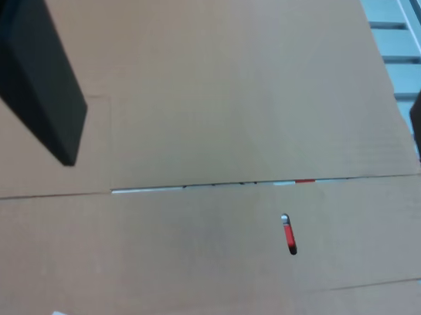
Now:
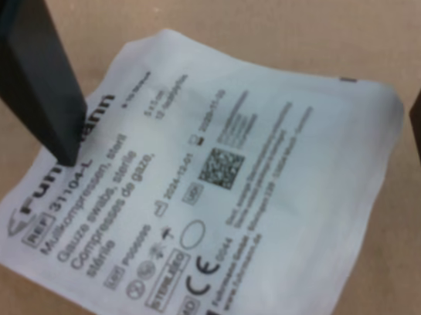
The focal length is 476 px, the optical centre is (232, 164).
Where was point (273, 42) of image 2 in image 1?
[172, 290]
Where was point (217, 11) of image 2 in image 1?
[139, 267]
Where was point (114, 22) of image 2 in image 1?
[72, 282]
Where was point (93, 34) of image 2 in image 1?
[58, 293]
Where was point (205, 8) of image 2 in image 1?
[131, 264]
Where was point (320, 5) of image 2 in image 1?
[207, 256]
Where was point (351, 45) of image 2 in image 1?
[222, 290]
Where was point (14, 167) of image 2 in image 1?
out of view
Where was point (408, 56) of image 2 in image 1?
[258, 297]
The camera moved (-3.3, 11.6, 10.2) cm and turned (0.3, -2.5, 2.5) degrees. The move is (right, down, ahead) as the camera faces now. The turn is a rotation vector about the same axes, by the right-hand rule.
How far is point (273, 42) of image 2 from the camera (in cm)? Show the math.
Match in image 1: (172, 290)
Lens distortion: small
Corrected for the turn = (172, 290) rotated by (-0.3, 2.5, -2.5) degrees = (199, 294)
Shift in y = 294 - 42 = 252 px
Pixels from centre = 294 - 164 = 130 px
Depth = (focal length * move down - pixels from centre * move ahead) / shift = (476 * 11.6 - 130 * 10.2) / 252 = (5521.6 - 1326) / 252 = 4195.6 / 252 = 16.6 cm
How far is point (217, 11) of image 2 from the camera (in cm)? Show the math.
Match in image 1: (139, 267)
Lens distortion: small
Corrected for the turn = (139, 267) rotated by (-0.3, 2.5, -2.5) degrees = (165, 272)
Shift in y = 272 - 11 = 261 px
Pixels from centre = 272 - 164 = 108 px
Depth = (focal length * move down - pixels from centre * move ahead) / shift = (476 * 11.6 - 108 * 10.2) / 261 = (5521.6 - 1101.6) / 261 = 4420 / 261 = 16.9 cm
